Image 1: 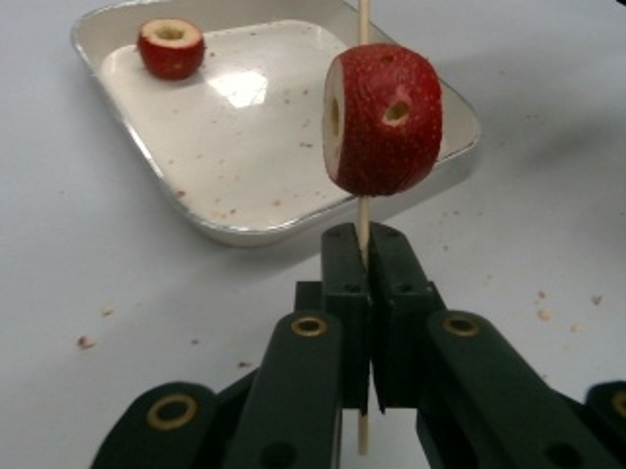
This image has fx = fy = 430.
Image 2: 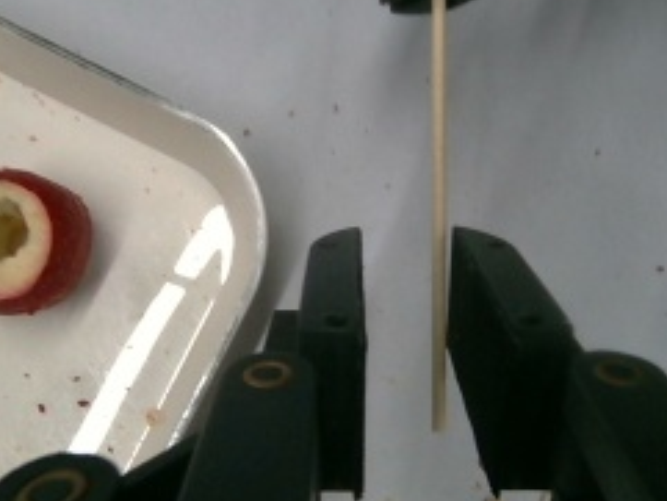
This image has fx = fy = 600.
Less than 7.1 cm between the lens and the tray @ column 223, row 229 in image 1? no
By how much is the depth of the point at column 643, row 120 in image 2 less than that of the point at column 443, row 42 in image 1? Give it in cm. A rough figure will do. 13
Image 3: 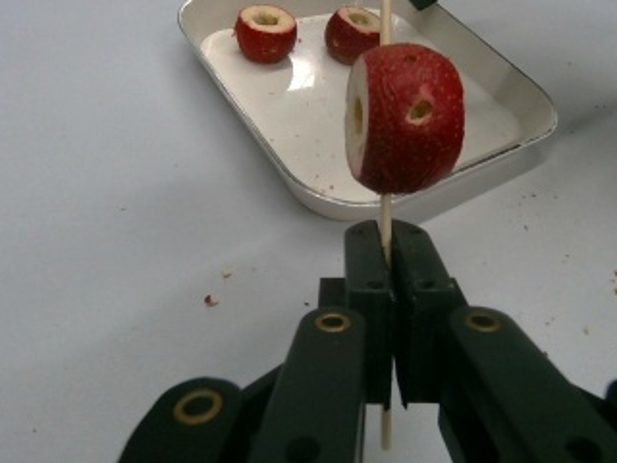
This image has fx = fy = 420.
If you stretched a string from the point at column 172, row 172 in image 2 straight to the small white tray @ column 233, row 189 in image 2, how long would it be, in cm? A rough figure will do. 2
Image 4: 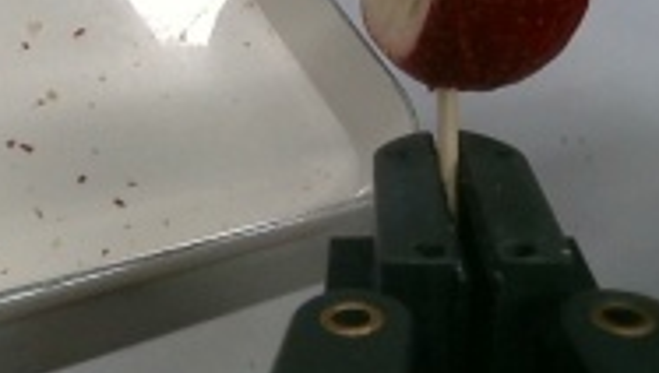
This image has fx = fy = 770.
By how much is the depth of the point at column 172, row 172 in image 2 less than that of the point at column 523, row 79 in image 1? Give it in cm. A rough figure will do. 13
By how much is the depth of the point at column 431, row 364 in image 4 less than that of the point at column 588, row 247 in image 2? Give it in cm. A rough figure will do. 7
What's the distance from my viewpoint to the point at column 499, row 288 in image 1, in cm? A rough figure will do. 17
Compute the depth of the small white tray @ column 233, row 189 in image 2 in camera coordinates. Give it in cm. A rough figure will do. 14
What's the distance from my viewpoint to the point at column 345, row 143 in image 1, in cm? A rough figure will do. 8
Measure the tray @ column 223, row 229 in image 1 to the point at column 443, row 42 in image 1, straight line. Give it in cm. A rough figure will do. 23
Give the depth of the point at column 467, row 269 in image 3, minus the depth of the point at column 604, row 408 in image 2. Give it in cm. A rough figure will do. 10
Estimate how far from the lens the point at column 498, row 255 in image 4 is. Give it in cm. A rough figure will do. 8
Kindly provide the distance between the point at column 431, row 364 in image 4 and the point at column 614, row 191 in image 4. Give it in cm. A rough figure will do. 15
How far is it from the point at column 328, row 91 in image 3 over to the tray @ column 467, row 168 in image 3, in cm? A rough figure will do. 8
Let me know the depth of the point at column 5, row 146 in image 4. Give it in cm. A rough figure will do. 16
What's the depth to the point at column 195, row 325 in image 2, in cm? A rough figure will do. 14
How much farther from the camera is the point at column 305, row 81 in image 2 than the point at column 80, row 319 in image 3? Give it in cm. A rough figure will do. 2
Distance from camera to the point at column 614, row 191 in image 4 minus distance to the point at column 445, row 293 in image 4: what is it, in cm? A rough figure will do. 13
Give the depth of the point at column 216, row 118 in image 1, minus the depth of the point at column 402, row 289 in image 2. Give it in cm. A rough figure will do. 4
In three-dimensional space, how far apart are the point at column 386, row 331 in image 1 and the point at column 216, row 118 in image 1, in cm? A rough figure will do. 15
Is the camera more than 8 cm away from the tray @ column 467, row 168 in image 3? yes
